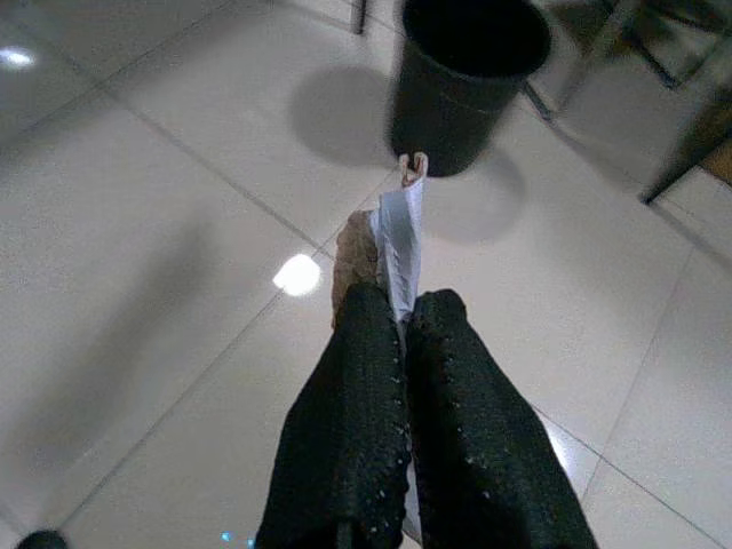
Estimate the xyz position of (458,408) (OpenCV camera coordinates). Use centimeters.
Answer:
(1.2, 1.9, 6.2)

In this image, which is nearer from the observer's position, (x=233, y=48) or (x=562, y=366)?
(x=562, y=366)

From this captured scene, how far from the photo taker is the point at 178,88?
87.7 centimetres

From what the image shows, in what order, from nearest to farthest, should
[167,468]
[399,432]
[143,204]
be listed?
1. [399,432]
2. [167,468]
3. [143,204]

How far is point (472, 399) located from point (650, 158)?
1019 millimetres

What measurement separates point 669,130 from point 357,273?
3.498 feet

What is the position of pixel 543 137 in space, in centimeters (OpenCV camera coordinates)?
(34.1, -25.5, 90.2)

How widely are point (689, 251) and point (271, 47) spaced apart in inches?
34.85

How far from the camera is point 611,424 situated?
70.7cm

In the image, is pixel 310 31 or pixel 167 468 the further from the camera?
pixel 310 31

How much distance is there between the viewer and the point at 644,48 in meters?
1.032

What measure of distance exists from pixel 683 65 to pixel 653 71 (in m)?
0.071

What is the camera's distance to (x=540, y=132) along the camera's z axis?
2.978 ft

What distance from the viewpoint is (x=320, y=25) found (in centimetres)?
97.7

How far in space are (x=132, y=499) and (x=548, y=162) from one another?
86.3cm

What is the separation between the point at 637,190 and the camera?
0.868 m

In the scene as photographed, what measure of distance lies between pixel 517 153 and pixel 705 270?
0.389 metres

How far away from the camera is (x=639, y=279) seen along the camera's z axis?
803mm

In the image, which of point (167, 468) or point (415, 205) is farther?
point (167, 468)

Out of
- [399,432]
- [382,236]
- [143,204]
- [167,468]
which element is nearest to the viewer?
[399,432]

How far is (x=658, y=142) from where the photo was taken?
36.10 inches

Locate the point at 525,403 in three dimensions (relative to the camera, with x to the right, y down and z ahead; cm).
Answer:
(2.2, 1.9, 6.6)

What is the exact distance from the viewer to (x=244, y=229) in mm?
775
